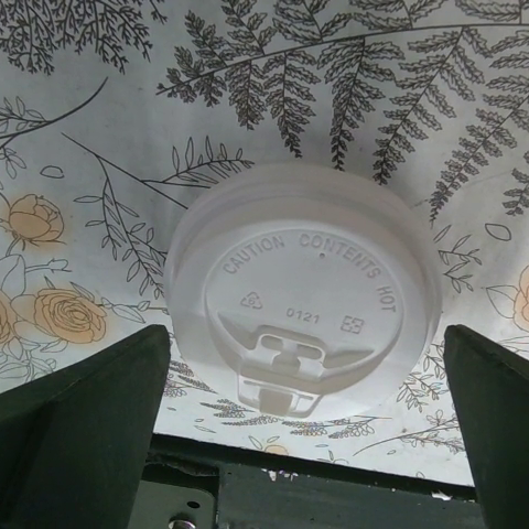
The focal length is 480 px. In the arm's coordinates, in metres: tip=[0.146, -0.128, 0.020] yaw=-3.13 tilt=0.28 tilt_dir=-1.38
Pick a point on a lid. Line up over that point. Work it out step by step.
Lid: pixel (301, 278)
Spot straight below the gripper: (308, 329)
Offset right in the picture ≈ -0.002 m
Offset up in the picture ≈ 0.023 m
Picture right, in the arm's axes = (cos(yaw), sin(yaw)) = (cos(-3.13), sin(-3.13)) = (-1.000, -0.012)
Picture up, in the arm's axes = (-sin(yaw), cos(yaw)) = (0.012, -1.000)
Move = offset right * picture right + offset up * picture up = -0.002 * (-1.000, -0.012) + 0.023 * (0.012, -1.000) = (0.002, -0.023) m
Target = tip + move = (0.146, -0.128) + (0.002, -0.023) = (0.148, -0.151) m
Distance to move = sqrt(0.002^2 + (-0.023)^2) = 0.023 m
Lined up already (within 0.02 m)? 0.023 >= 0.02, so no
